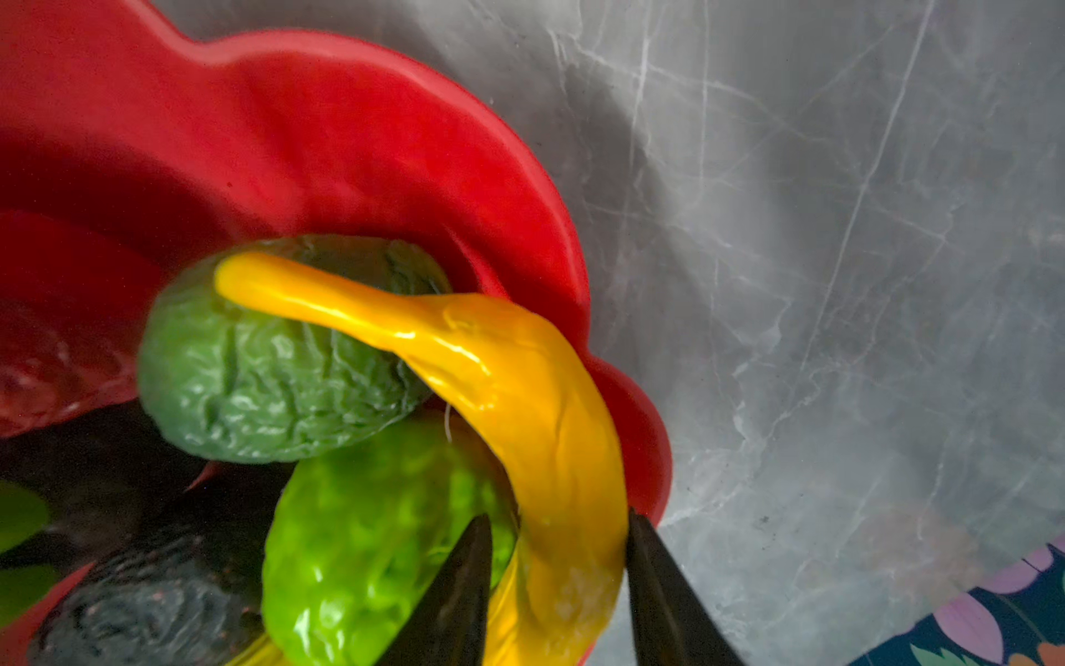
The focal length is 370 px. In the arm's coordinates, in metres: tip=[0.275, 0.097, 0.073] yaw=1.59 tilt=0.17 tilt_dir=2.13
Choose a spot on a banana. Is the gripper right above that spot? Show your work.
Banana: at (519, 369)
Where the gripper would land: (549, 535)
Offset right in the image ≈ -0.007 m
Offset up in the image ≈ 0.047 m
Image right, in the arm's axes = (cos(yaw), sin(yaw)) = (cos(1.59), sin(1.59)) = (-0.019, 1.000)
Image up, in the arm's axes = (-sin(yaw), cos(yaw)) = (-1.000, -0.019)
Move = offset right * image right + offset up * image up = -0.007 * (-0.019, 1.000) + 0.047 * (-1.000, -0.019) = (-0.047, -0.008) m
New position = tip + move = (0.275, 0.097) + (-0.047, -0.008) = (0.228, 0.089) m
Distance to move = sqrt((-0.047)^2 + (-0.008)^2) = 0.048 m
Lined up (within 0.02 m)? 0.048 >= 0.02, so no
